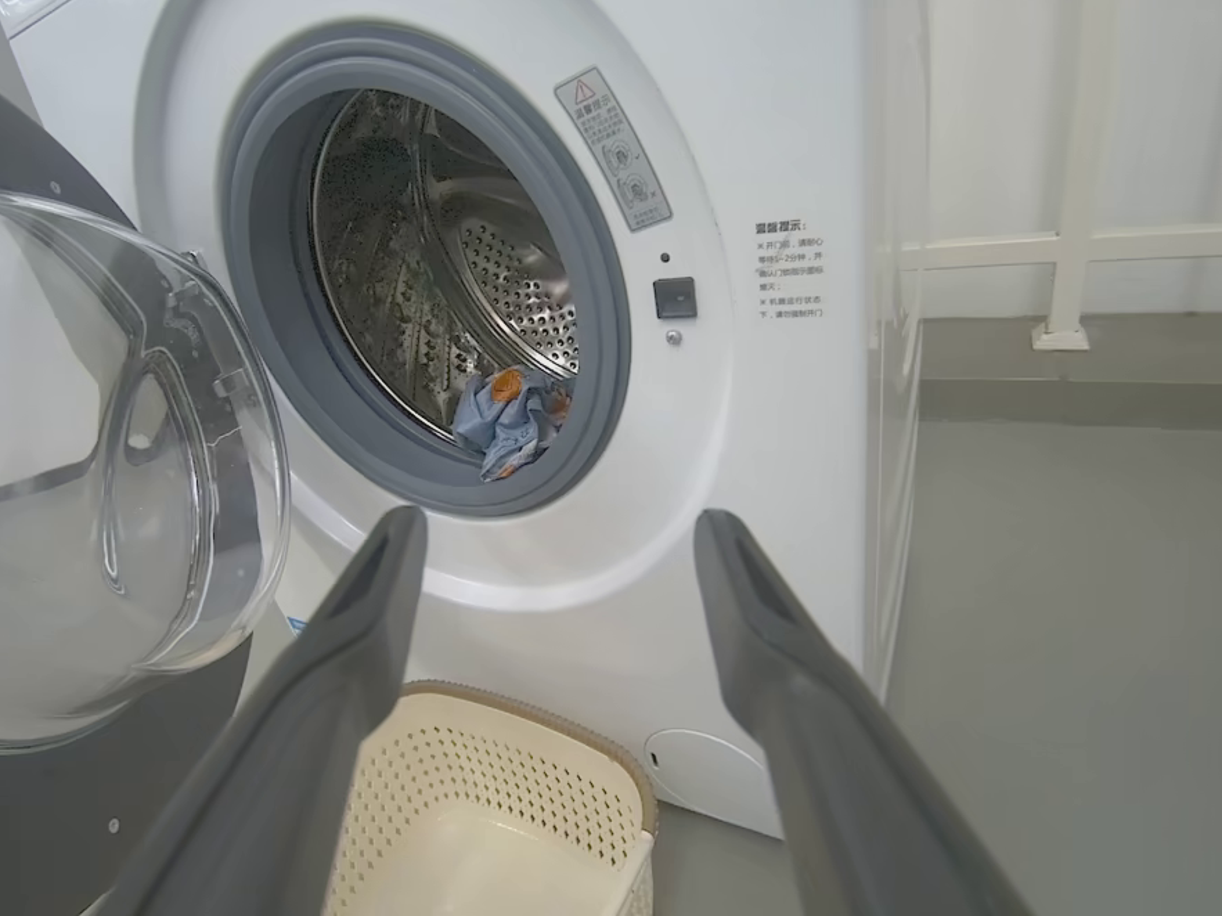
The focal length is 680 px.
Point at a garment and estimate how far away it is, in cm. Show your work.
Location: (514, 406)
Edges: (485, 481), (527, 368)
Apparent size = √((527 − 485)² + (481 − 368)²) = 121 px
True size ≈ 10.0 cm
Distance from the camera = focal length × true size ÷ apparent size = 680 × 10.0 ÷ 121 = 56.2 cm
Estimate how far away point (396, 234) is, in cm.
81.0
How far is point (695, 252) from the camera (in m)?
0.351
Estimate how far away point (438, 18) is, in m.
0.355
